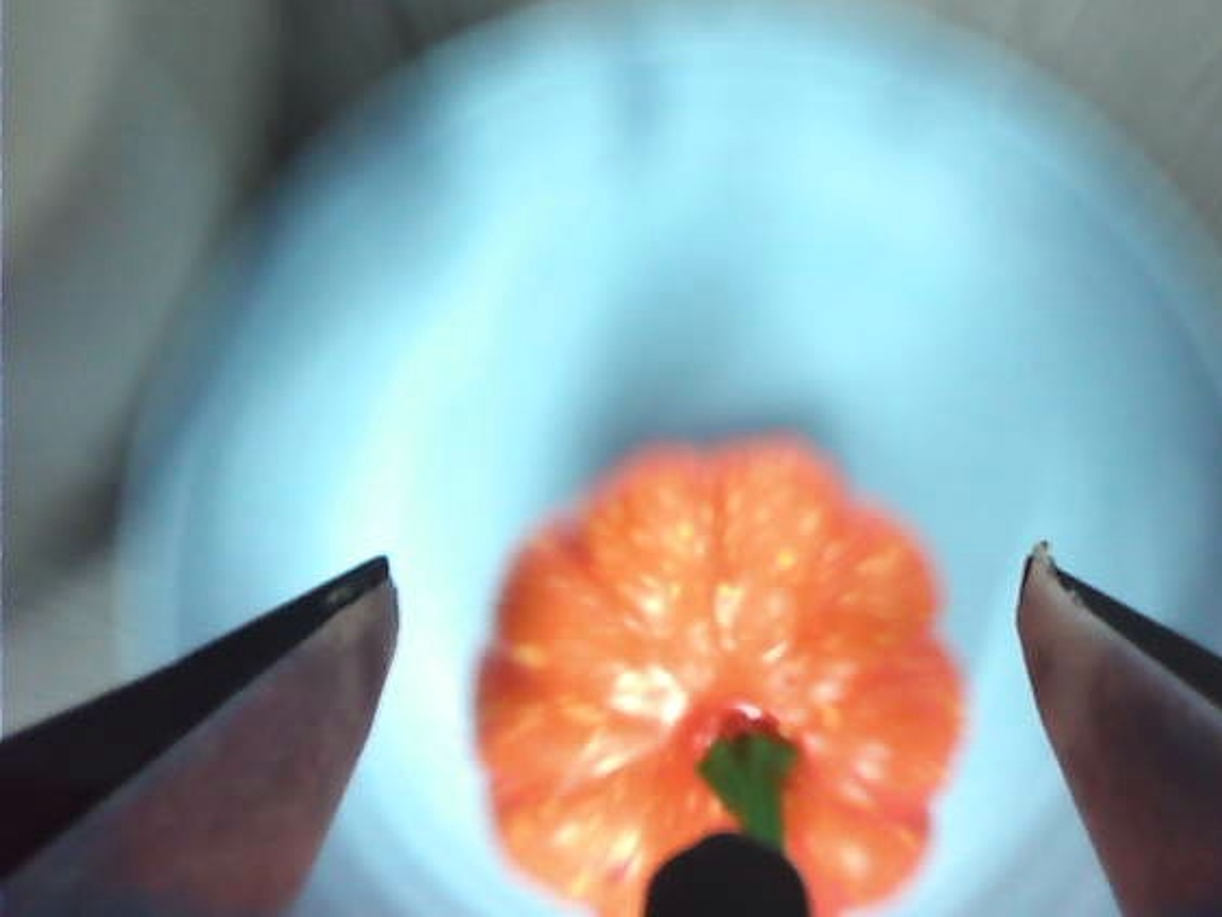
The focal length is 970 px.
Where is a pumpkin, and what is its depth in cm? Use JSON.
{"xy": [726, 690], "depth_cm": 13.7}
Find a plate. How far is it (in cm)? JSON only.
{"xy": [716, 246], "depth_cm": 19.5}
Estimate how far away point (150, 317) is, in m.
0.15
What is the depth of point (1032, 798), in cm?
19.1
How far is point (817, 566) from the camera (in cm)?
13.7
